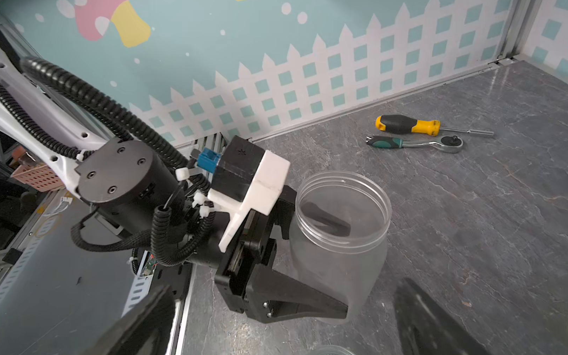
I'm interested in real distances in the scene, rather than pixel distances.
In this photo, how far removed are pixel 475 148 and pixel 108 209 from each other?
0.512m

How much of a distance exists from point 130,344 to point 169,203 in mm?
119

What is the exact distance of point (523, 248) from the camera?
301 millimetres

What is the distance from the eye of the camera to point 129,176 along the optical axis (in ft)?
0.570

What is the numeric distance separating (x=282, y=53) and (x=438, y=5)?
1.102 feet

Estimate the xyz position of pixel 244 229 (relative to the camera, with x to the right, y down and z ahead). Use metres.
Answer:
(-0.036, 0.042, 0.209)

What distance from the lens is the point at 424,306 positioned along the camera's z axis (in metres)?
0.077

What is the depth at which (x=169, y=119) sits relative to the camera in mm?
614

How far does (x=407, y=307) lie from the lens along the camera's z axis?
0.082 metres

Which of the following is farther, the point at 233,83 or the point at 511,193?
the point at 233,83

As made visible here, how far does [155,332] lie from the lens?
0.256ft

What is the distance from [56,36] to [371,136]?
67.2 cm

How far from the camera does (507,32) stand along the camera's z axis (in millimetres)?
529

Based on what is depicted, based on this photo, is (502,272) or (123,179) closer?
(123,179)

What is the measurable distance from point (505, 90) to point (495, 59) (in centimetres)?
17.5

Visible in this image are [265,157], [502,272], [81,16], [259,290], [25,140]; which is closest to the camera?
[265,157]

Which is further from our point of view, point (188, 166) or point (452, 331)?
point (188, 166)

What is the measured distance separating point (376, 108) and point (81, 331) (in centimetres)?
68.6

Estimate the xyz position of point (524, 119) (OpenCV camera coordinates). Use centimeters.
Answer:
(41.1, -9.2, 41.2)

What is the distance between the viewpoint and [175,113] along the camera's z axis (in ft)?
1.986

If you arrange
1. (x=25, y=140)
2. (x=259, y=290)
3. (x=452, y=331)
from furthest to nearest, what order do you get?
(x=25, y=140) > (x=259, y=290) > (x=452, y=331)

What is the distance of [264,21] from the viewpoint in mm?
482

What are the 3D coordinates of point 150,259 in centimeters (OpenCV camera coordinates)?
(-26.3, 14.9, 45.9)
